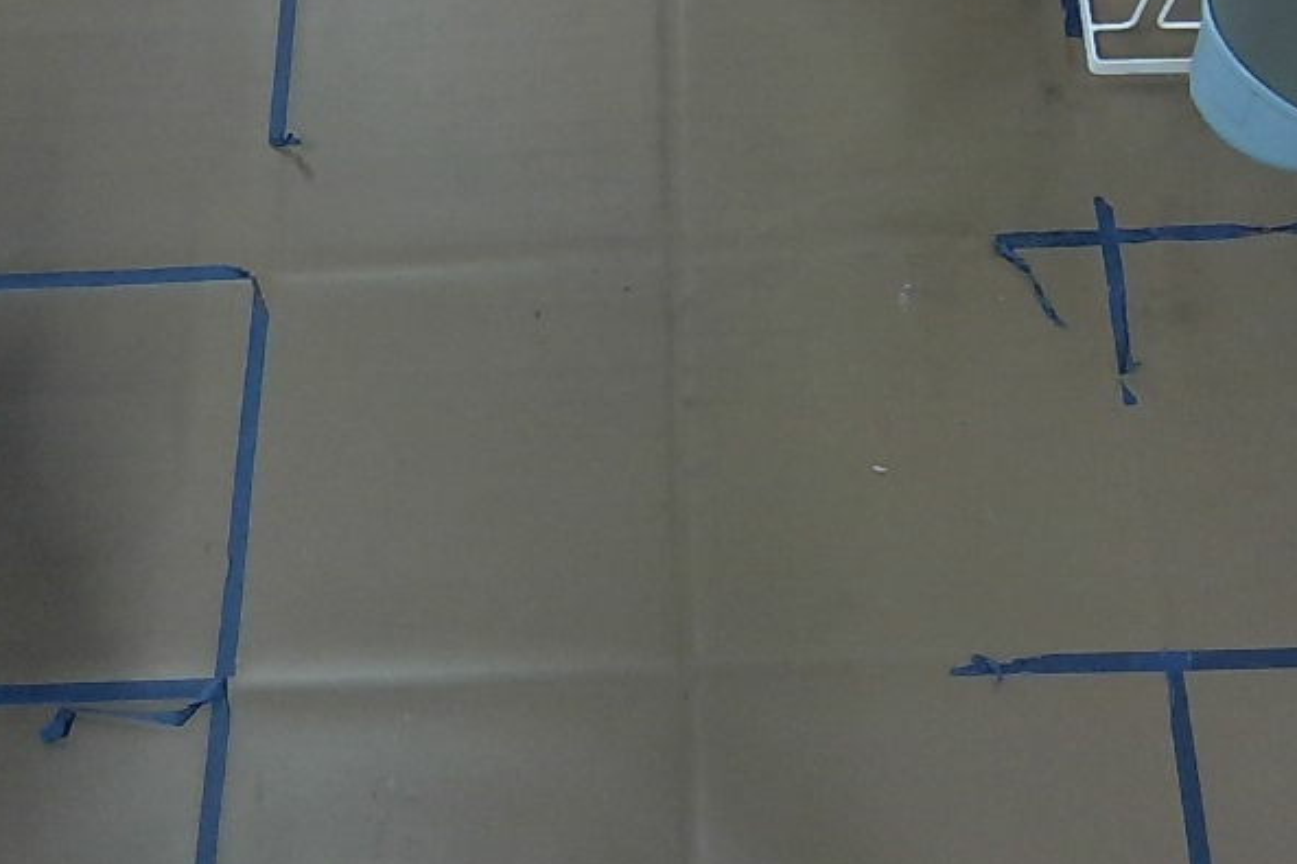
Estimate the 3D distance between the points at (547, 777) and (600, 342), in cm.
23.6
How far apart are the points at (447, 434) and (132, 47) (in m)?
0.342
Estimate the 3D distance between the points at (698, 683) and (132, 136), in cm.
48.0
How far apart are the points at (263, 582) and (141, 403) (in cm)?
13.2
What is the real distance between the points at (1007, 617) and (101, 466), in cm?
50.0
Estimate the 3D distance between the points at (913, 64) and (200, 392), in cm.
46.4
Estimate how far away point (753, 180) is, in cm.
90.3
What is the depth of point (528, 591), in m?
0.806
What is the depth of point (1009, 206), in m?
0.888
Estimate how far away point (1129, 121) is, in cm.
90.6
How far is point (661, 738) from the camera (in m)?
0.773
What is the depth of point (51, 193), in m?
0.926
